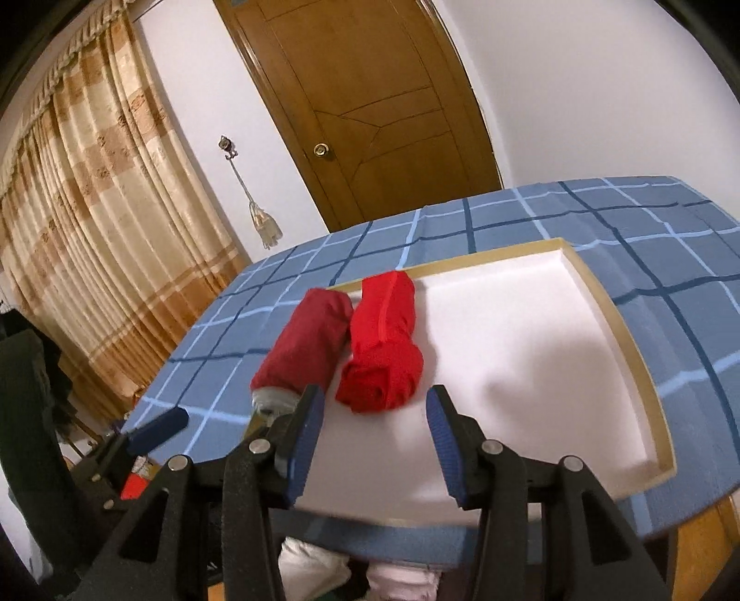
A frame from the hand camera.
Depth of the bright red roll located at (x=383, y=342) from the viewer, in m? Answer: Approximately 0.213 m.
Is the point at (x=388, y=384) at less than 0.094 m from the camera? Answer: Nope
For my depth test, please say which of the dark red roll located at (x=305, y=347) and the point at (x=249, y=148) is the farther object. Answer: The more distant is the point at (x=249, y=148).
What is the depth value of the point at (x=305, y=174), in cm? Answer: Somewhere near 114.0 cm.
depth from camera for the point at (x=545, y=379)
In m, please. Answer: 0.178 m, roughly.
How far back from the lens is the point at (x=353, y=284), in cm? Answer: Looks like 34.8 cm.
